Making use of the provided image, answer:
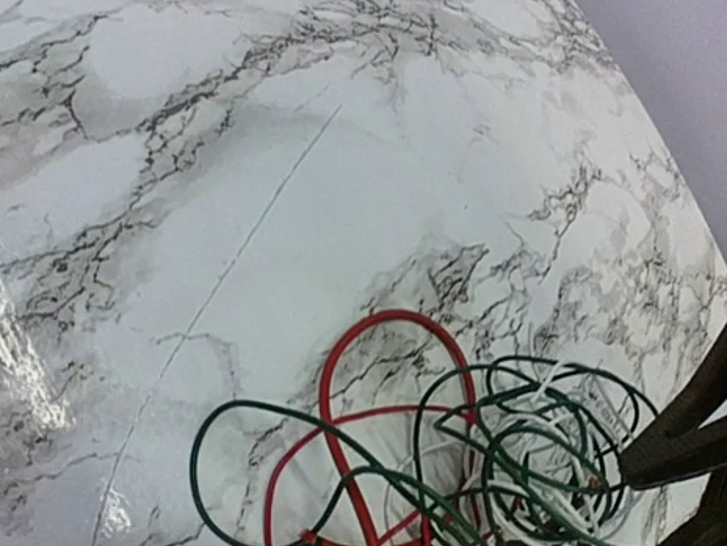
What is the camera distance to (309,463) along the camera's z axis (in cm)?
15.2

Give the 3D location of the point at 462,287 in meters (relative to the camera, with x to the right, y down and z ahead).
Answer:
(0.040, 0.006, 0.210)

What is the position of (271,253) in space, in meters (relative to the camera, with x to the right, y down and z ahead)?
(-0.030, -0.006, 0.170)

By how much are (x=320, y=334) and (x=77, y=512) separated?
0.302ft

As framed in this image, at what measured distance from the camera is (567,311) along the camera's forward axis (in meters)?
0.243

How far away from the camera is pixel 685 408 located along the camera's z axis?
0.125 metres

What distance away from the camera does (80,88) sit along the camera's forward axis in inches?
5.94

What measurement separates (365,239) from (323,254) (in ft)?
0.066

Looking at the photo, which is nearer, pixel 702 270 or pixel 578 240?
pixel 578 240

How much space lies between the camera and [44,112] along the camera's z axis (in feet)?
0.467

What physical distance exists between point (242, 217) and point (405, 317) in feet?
0.219

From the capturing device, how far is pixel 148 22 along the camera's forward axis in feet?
0.566

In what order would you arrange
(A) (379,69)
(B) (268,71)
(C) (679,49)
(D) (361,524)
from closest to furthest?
(D) (361,524) → (B) (268,71) → (A) (379,69) → (C) (679,49)

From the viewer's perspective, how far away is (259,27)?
19.9 centimetres

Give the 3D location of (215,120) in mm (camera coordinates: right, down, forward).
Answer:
(-52, -53, 175)

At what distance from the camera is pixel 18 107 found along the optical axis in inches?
5.42

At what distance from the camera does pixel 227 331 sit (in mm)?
153

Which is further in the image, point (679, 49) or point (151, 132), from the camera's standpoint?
point (679, 49)

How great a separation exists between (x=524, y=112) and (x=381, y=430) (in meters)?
0.202

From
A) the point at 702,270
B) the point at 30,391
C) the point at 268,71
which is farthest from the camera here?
the point at 702,270

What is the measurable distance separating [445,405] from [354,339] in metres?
0.042

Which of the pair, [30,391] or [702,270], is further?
[702,270]

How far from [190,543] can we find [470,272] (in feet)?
0.484
